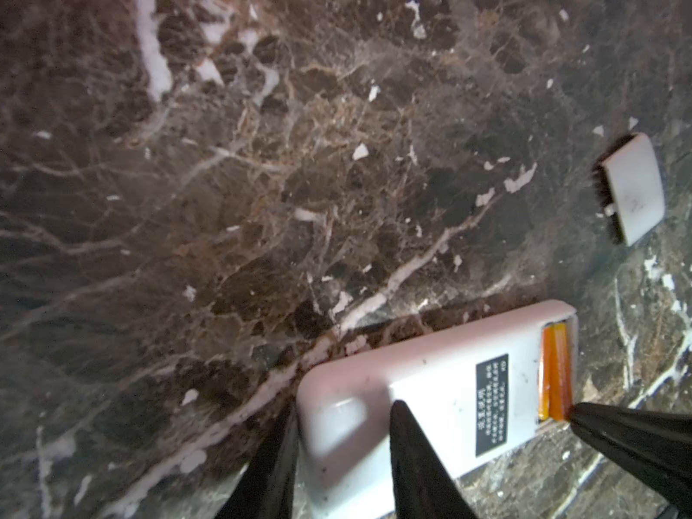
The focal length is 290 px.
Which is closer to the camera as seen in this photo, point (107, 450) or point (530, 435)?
point (107, 450)

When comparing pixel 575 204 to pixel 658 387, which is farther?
pixel 658 387

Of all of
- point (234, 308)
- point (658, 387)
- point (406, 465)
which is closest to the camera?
point (406, 465)

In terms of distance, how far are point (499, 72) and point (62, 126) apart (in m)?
0.15

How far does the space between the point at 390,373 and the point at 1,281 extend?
0.364ft

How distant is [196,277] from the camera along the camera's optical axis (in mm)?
89

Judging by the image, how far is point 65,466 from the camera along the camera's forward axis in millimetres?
83

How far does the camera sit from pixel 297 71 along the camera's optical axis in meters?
0.09

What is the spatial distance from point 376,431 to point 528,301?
0.10 metres

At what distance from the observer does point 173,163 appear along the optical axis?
3.29 inches

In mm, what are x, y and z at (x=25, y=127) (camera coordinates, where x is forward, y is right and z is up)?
(71, -81, 31)

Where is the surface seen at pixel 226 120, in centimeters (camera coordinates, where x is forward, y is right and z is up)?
(8.7, -3.6, 4.0)

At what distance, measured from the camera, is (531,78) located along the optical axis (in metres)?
0.13

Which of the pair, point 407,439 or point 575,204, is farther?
point 575,204

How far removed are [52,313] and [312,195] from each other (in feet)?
0.26

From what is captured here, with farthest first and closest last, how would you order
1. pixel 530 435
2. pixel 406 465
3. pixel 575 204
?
pixel 575 204
pixel 530 435
pixel 406 465

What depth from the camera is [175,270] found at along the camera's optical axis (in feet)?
0.29

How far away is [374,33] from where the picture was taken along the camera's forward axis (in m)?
0.10

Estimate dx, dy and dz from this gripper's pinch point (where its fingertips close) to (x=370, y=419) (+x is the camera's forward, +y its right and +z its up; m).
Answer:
(0.001, 0.010, 0.000)

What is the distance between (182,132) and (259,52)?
33 millimetres

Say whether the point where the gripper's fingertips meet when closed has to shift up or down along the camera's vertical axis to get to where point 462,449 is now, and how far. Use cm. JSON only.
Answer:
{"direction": "down", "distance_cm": 1.9}

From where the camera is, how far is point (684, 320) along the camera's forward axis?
199 millimetres

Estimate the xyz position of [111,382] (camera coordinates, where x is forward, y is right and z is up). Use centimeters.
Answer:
(8.5, -6.9, -3.4)

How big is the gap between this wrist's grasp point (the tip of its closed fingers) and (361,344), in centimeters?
2.6

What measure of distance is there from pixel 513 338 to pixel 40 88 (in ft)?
0.54

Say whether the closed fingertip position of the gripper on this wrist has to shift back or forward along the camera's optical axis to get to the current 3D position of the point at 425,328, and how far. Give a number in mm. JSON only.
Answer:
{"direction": "forward", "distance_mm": 27}

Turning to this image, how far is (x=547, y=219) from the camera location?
14.2 centimetres
